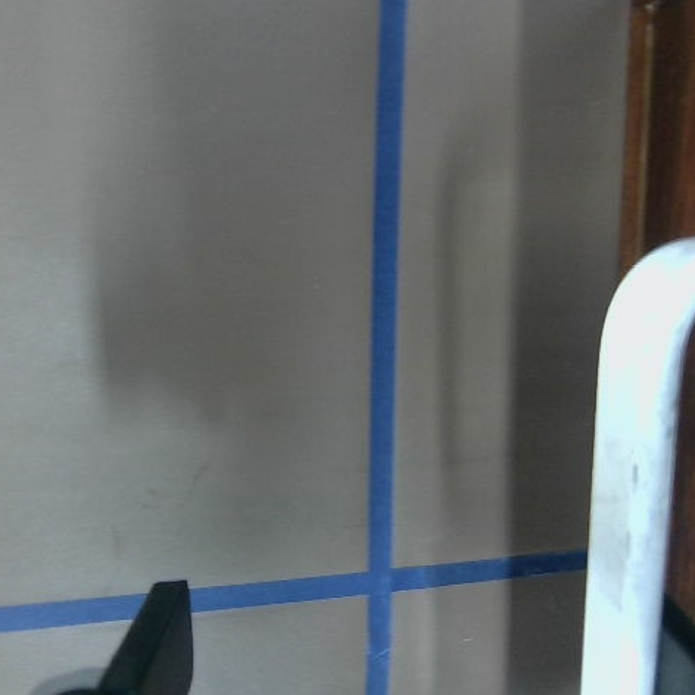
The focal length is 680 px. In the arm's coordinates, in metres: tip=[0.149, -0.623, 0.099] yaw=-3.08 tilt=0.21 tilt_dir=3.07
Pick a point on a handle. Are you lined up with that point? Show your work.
Handle: at (630, 461)
Going straight down, the gripper lands at: (317, 458)
Gap right in the picture: about 0.040 m
Gap up in the picture: about 0.037 m
Picture right, in the arm's axes = (cos(yaw), sin(yaw)) = (cos(-3.08), sin(-3.08)) = (-0.998, -0.062)
Picture up, in the arm's axes = (-sin(yaw), cos(yaw)) = (0.062, -0.998)
Move = gap right * picture right + gap up * picture up = 0.040 * (-0.998, -0.062) + 0.037 * (0.062, -0.998) = (-0.038, -0.039) m
New position = tip + move = (0.149, -0.623) + (-0.038, -0.039) = (0.111, -0.662) m
Length of the move = sqrt((-0.038)^2 + (-0.039)^2) = 0.054 m
Lined up (within 0.02 m)? 0.054 >= 0.02, so no
